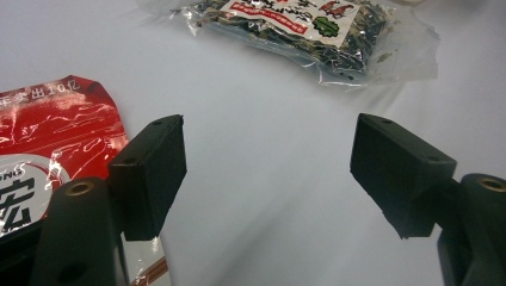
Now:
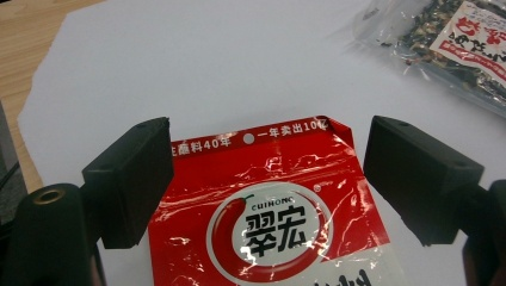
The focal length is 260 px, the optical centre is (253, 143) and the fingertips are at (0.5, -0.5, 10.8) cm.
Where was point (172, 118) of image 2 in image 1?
out of view
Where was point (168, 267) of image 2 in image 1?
out of view
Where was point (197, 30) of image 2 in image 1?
out of view
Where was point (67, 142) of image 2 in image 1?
out of view
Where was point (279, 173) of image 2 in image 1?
[7, 144]
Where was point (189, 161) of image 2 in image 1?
out of view
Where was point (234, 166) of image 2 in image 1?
out of view
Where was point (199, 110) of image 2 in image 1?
out of view
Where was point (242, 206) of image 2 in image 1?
out of view
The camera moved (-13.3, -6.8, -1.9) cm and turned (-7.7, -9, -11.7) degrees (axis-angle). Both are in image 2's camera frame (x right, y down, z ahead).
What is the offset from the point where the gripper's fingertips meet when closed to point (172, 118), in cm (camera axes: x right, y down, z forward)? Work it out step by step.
In image 1: out of view, so can't triangulate
Depth by eye ~ 20.9 cm
Right of the camera = (x - centre x) * depth / focal length = (172 - 253) * 20.9 / 260 = -6.5 cm
Down from the camera = (y - centre y) * depth / focal length = (118 - 143) * 20.9 / 260 = -2.0 cm
Offset = (right, down, depth) - fingertips = (-6.5, -2.0, 20.9) - (0.5, -0.5, 10.8) = (-7.0, -1.5, 10.1) cm
Between the fingers? no
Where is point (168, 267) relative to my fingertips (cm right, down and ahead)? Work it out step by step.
In image 1: out of view, so can't triangulate
Depth by eye ~ 15.8 cm
Right of the camera = (x - centre x) * depth / focal length = (168 - 253) * 15.8 / 260 = -5.2 cm
Down from the camera = (y - centre y) * depth / focal length = (267 - 143) * 15.8 / 260 = 7.5 cm
Offset = (right, down, depth) - fingertips = (-5.2, 7.5, 15.8) - (0.5, -0.5, 10.8) = (-5.7, 8.0, 5.0) cm
Between the fingers? no
